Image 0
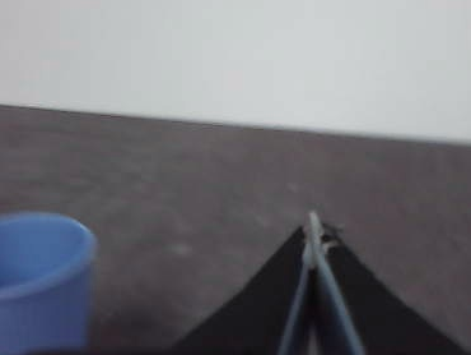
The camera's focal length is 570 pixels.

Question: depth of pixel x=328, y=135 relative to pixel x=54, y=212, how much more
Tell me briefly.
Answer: Pixel x=328, y=135 is 18.3 cm farther back.

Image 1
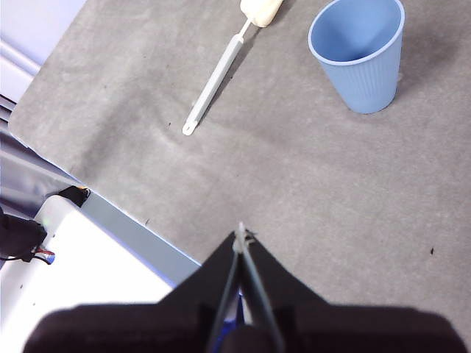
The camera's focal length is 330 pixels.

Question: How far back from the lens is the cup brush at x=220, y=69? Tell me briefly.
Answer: Approximately 48.9 cm.

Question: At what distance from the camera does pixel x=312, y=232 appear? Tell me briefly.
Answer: About 35.7 cm from the camera.

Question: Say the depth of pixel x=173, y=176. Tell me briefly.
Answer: Looks like 47.2 cm.

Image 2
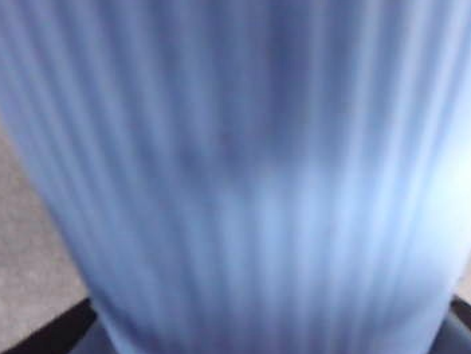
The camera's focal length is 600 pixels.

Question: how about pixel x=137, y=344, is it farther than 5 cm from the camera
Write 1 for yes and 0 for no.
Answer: 1

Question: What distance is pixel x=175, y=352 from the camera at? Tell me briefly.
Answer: Somewhere near 8.6 cm.

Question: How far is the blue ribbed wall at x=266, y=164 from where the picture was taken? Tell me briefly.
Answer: Estimated at 6.0 cm.

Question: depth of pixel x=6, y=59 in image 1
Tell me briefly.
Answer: About 106.5 cm.

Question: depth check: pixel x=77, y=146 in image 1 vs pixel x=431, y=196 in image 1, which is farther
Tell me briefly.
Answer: pixel x=77, y=146 in image 1

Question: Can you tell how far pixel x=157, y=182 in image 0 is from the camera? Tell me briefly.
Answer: It's roughly 65.0 cm from the lens.

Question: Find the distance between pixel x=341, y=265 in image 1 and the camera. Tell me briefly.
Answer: I'd estimate 33.2 cm.

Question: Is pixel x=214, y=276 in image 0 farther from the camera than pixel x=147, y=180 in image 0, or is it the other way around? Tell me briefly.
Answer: Farther: pixel x=147, y=180 in image 0

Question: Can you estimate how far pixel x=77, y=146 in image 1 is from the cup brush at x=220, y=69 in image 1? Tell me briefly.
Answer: approx 30.1 cm

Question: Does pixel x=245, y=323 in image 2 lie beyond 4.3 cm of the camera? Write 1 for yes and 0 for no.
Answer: 1

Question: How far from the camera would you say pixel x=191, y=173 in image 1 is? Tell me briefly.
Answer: I'd estimate 45.9 cm.

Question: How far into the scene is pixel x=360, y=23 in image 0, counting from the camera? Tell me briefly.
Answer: Looks like 71.2 cm.

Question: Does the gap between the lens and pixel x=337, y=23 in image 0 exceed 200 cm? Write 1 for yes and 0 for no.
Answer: 0

